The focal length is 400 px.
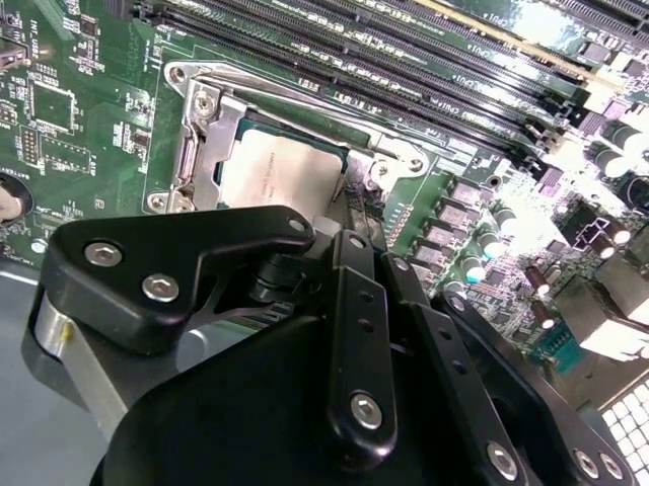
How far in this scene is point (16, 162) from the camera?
168 millimetres

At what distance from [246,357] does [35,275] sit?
0.18 metres

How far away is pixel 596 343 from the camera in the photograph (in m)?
0.16

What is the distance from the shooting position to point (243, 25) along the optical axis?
0.13 meters

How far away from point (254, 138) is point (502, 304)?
0.14m

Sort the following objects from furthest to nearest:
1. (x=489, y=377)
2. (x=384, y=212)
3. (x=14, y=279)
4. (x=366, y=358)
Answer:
1. (x=14, y=279)
2. (x=384, y=212)
3. (x=489, y=377)
4. (x=366, y=358)

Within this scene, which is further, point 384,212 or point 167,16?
point 384,212

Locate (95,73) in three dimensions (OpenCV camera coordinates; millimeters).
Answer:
(-83, -61, 146)

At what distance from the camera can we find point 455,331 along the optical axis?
96 millimetres

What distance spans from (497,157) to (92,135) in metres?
0.16

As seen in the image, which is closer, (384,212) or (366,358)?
(366,358)

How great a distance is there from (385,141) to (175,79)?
0.262 ft

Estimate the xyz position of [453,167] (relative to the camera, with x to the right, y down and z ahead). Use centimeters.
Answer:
(5.1, -2.9, 15.6)

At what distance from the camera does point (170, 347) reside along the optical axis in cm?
7.3

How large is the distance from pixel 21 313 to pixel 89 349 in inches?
5.98

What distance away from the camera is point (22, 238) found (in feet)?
0.62

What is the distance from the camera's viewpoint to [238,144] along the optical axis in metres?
0.15

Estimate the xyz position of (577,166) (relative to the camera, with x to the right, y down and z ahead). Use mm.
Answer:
(97, -28, 152)

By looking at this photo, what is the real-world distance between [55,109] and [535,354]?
0.25 meters

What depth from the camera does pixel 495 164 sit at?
0.15 metres

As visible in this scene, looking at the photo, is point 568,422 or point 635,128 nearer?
point 568,422

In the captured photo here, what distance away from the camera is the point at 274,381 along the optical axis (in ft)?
0.23

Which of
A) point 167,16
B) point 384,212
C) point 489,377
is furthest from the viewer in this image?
point 384,212
